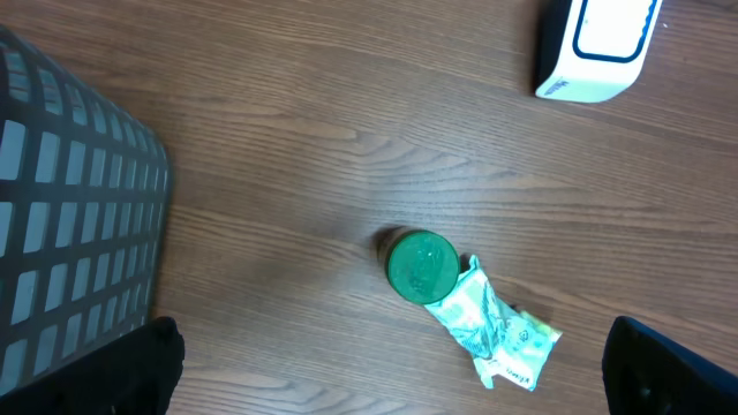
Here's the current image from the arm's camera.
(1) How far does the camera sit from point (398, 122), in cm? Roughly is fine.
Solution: I'd estimate 42cm.
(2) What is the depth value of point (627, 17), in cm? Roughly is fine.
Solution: Roughly 36cm from the viewpoint.
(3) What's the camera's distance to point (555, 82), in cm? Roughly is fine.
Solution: Depth: 39cm.
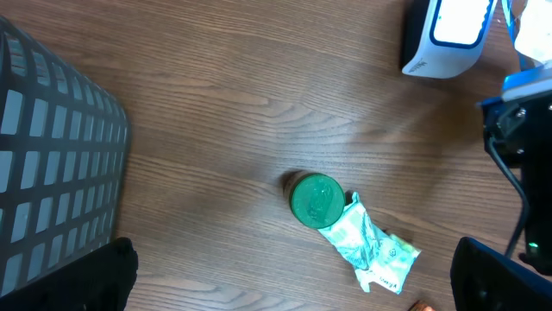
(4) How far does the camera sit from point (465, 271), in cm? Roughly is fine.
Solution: I'd estimate 9cm.
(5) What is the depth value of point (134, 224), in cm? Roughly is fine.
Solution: Roughly 40cm from the viewpoint.
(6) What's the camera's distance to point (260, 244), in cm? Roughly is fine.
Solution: Depth: 41cm.
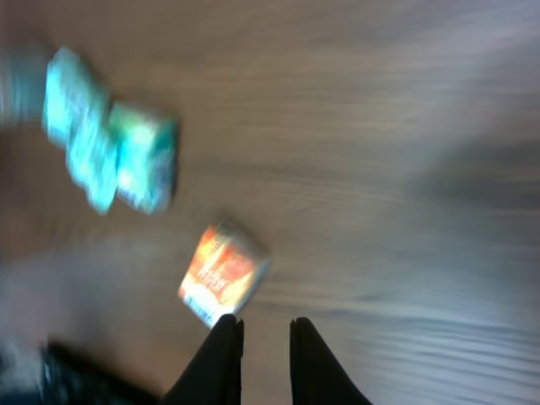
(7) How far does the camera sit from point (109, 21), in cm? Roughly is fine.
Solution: I'd estimate 31cm.
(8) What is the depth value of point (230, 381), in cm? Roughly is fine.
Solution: Roughly 6cm from the viewpoint.
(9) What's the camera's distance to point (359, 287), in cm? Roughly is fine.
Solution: Depth: 26cm.
